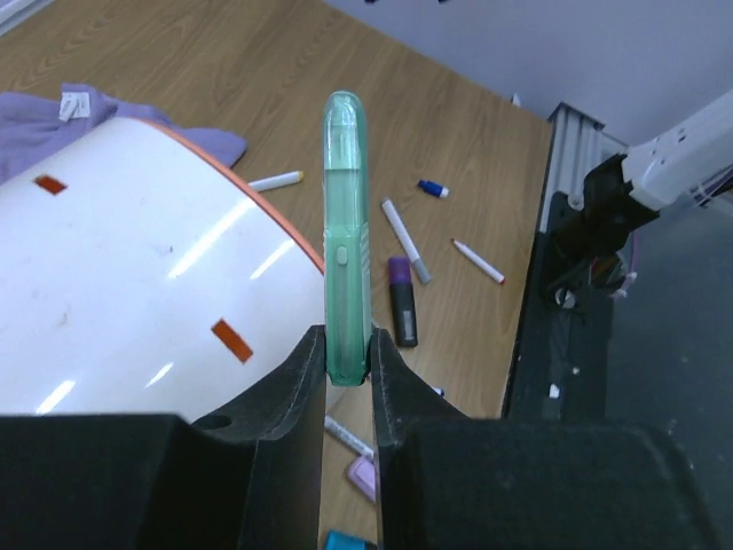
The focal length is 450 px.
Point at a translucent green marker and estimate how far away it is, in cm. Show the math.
Position in the image: (346, 229)
Edge pixels: (324, 239), (368, 238)
Size in pixels = √((368 − 324)² + (239 − 238)²) = 44 px
True size ≈ 1.2 cm
Depth = focal length × true size ÷ size in pixels = 450 × 1.2 ÷ 44 = 12.3 cm
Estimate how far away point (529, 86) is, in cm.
78.1
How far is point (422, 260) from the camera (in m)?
0.547
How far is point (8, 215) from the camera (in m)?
0.189
